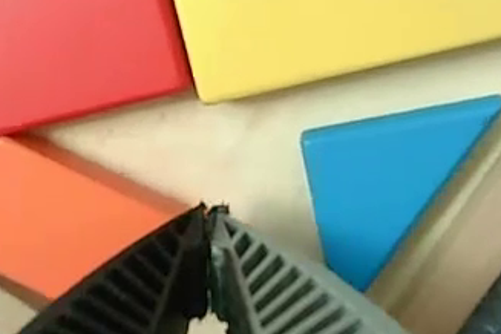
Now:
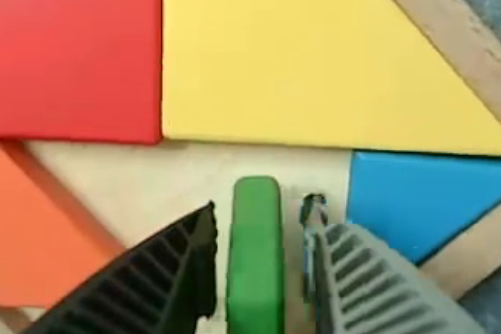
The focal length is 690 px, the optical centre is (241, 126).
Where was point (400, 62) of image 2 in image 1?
out of view
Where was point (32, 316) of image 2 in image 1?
hidden
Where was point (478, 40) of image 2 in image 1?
out of view
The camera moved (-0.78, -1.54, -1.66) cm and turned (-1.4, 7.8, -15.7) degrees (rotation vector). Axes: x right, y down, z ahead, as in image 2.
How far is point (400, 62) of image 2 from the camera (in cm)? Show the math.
Same point in image 1: out of view, so can't triangulate
Depth ≈ 12.7 cm
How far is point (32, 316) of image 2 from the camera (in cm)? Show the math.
Same point in image 1: hidden, so can't triangulate
Depth ≈ 14.7 cm
